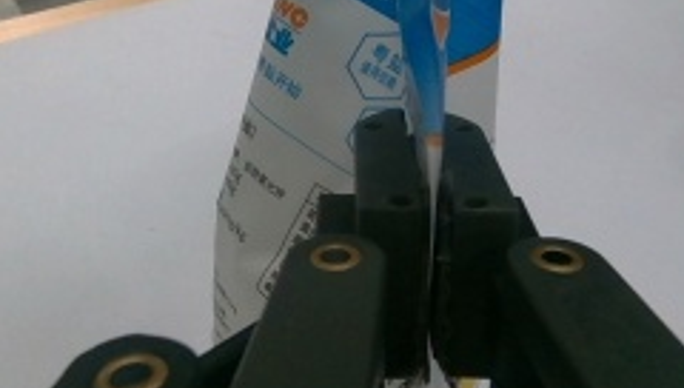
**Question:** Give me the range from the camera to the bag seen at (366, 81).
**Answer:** 128 mm

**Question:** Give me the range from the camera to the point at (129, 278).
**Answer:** 229 mm

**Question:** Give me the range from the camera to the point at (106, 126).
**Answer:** 284 mm

